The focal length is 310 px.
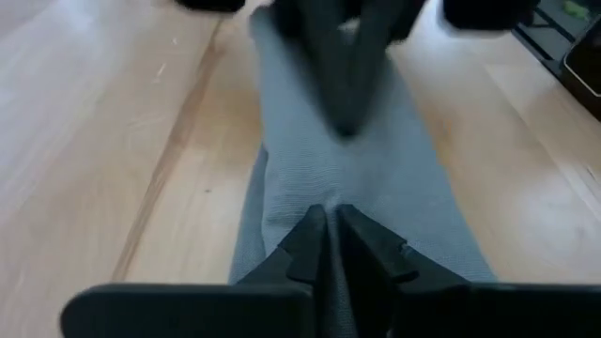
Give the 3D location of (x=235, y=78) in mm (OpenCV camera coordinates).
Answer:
(-44, -61, 197)

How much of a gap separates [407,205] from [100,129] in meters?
0.161

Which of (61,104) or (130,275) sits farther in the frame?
(61,104)

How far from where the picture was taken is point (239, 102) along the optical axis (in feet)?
0.591

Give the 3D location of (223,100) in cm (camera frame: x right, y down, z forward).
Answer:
(-4.8, -4.3, 18.1)

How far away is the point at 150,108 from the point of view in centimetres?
17.4

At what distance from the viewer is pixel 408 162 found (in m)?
0.148

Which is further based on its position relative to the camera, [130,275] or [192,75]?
[192,75]

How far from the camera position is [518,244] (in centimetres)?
12.2

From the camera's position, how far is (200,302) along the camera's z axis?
0.035 meters

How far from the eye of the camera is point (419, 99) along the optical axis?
185mm

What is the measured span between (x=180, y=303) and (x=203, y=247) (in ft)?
0.297

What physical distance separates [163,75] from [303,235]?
0.546 feet

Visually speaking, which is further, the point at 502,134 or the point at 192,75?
the point at 192,75

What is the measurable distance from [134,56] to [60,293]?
0.162m

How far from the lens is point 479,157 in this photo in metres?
0.153

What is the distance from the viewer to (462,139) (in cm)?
16.2
